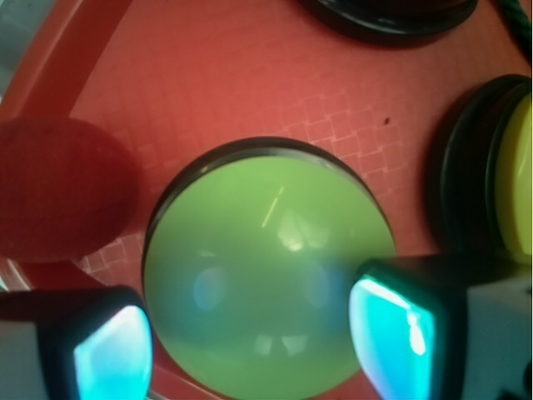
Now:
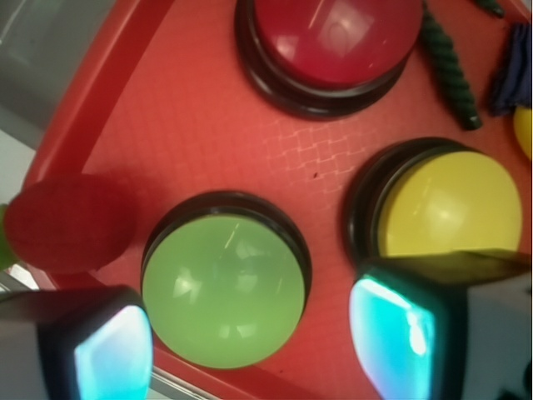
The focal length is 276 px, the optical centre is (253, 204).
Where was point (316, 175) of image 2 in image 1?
[387, 121]
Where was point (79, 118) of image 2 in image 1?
[64, 41]
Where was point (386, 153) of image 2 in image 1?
[483, 88]
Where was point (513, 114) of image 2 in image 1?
out of view
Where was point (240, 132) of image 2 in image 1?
[282, 63]
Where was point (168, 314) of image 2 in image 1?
[183, 317]
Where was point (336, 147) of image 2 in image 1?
[413, 84]
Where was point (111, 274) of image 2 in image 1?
[102, 264]
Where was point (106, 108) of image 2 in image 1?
[101, 34]
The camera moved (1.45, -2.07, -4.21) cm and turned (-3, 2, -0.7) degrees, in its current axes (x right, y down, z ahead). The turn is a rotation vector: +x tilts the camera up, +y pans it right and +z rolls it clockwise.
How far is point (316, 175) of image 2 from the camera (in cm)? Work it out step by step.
Same point in image 1: (387, 121)
Lens distortion: small
Without the rotation = (387, 121) rotated by (3, -2, 0.7) degrees = (379, 108)
Parallax in y = 108 − 175 = -67 px
Pixels from centre = 108 − 204 = -96 px
Depth = (focal length × move down − pixels from centre × move ahead) / parallax = (276 × (-2.07) − (-96) × (-4.21)) / (-67) = (-571.32 − 404.16) / (-67) = -975.48 / (-67) = 14.6 cm
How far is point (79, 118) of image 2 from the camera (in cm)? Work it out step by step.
Same point in image 1: (64, 41)
Lens distortion: too large to triangulate
Estimated depth ≈ 12.2 cm
